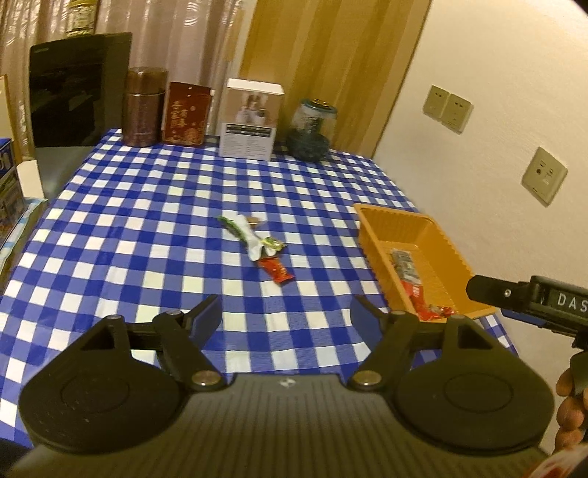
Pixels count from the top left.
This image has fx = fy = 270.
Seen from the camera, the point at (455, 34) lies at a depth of 500 millimeters.
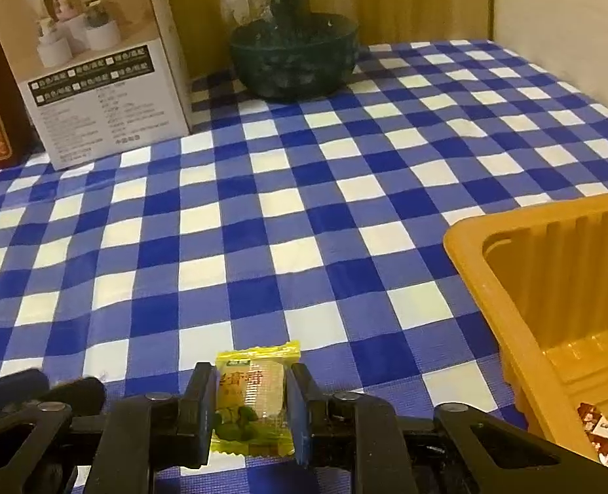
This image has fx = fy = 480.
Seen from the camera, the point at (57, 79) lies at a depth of 351 millimeters.
